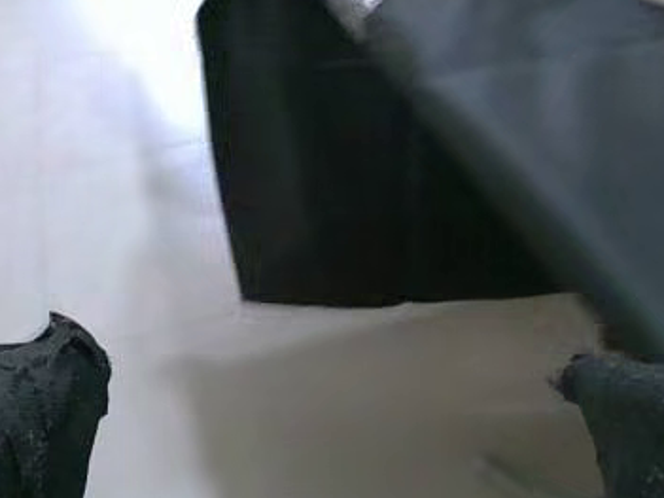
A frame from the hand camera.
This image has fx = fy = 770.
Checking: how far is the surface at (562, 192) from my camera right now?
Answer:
Approx. 11.4 inches.
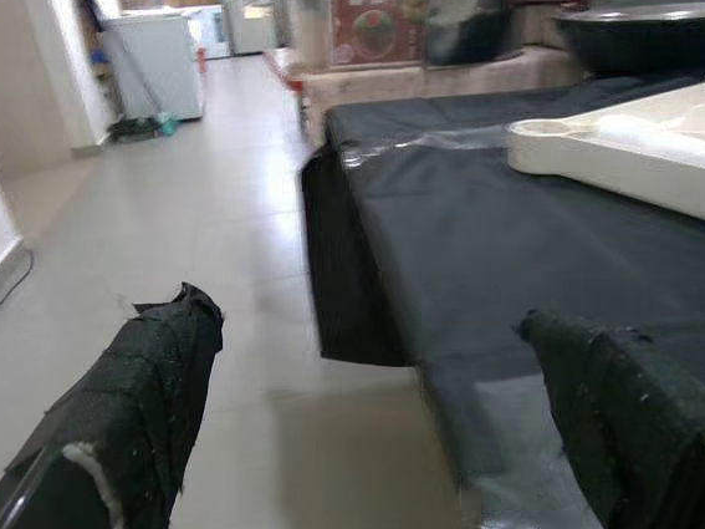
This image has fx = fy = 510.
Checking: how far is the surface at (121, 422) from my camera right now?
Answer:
Approx. 2.5 inches.
